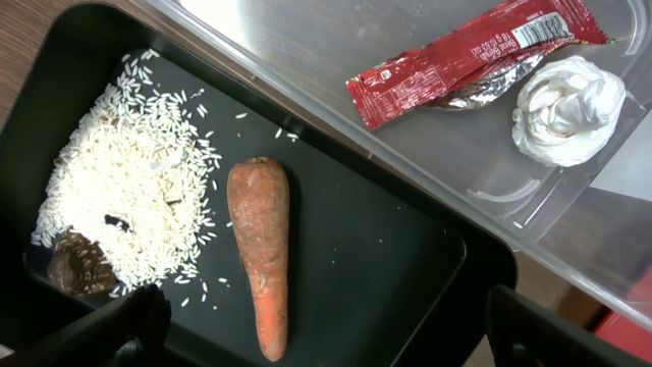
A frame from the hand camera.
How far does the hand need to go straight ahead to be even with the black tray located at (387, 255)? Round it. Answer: About 10 cm.
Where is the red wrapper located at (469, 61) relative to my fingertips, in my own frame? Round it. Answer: 8 cm right, 5 cm up and 11 cm forward.
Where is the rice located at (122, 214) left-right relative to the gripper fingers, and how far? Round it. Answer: 13 cm left.
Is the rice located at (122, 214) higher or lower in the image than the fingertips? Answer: Higher.
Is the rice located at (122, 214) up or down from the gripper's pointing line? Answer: Down.
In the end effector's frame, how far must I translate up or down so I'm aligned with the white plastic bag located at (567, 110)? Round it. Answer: 3 cm up.
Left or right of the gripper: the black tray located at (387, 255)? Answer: Right.
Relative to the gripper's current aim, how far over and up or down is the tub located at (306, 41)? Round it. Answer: 1 cm left and 6 cm up.
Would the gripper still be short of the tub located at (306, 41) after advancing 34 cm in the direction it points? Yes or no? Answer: No.
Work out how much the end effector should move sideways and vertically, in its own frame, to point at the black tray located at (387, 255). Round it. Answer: 4 cm right and 6 cm down.
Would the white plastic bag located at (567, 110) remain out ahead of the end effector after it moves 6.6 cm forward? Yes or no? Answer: Yes.
